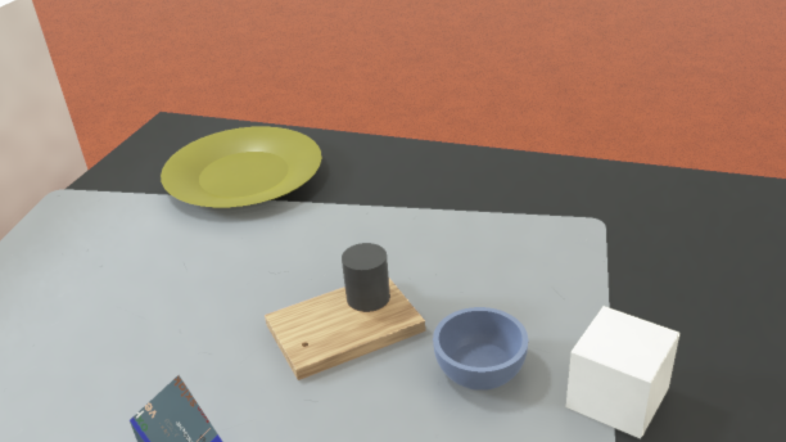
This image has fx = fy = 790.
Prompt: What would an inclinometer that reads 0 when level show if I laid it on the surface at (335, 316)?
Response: roughly 0°

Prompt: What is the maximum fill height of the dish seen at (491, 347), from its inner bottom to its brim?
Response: roughly 2.5 centimetres

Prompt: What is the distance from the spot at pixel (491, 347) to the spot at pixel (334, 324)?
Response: roughly 11.9 centimetres

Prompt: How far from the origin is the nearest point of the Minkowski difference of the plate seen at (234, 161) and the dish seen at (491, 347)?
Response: roughly 24.6 centimetres

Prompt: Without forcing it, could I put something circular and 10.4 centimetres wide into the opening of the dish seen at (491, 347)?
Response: no

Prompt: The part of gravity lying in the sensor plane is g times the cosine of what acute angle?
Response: roughly 34°

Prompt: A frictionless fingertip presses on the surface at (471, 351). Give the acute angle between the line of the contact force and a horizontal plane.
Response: roughly 89°

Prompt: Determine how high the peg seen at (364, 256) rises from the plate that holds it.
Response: roughly 4.1 centimetres

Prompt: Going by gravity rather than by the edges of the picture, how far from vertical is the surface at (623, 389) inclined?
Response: roughly 0°

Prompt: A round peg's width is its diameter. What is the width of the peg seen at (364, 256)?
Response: roughly 3.5 centimetres

